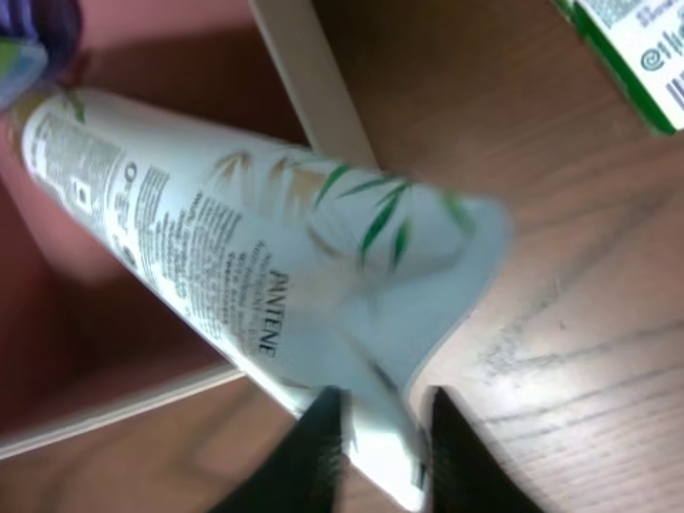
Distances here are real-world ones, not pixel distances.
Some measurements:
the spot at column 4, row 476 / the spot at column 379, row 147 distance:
12.5 inches
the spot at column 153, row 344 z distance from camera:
10.1 inches
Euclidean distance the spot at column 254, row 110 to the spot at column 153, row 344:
5.4 inches
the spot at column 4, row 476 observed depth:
12.3 inches
